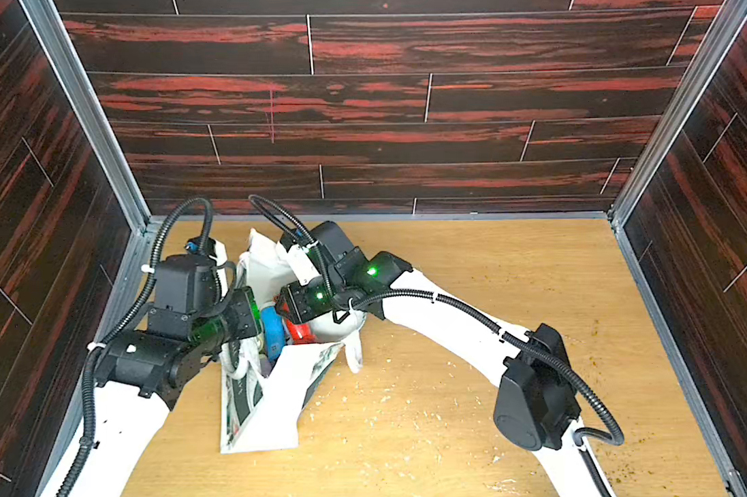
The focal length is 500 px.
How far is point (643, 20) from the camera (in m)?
0.880
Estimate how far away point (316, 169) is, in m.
1.128
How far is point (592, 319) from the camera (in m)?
1.039
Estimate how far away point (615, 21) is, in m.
0.875
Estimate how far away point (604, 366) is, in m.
0.975
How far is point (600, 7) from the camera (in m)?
0.867
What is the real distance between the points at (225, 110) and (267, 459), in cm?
67.2
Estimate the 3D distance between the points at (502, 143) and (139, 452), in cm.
90.2
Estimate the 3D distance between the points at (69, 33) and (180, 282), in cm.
65.9
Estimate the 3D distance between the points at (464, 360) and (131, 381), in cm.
36.4
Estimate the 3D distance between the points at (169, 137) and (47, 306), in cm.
41.1
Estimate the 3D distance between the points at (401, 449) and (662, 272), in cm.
69.8
